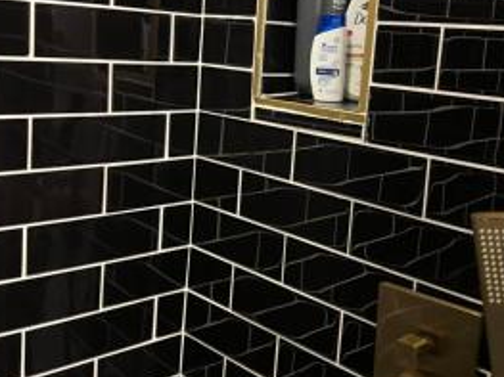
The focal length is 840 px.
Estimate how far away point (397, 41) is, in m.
0.95
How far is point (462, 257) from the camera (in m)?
0.91
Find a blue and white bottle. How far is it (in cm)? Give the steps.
Position in the image: (328, 60)
Opposite edges: (326, 102), (330, 14)
Size in the image = √((330 − 326)² + (102 − 14)²) = 88 px
Actual size ≈ 11.2 cm
Distance = focal length × actual size ÷ size in the image = 840 × 11.2 ÷ 88 = 106.9 cm
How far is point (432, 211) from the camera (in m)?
0.93
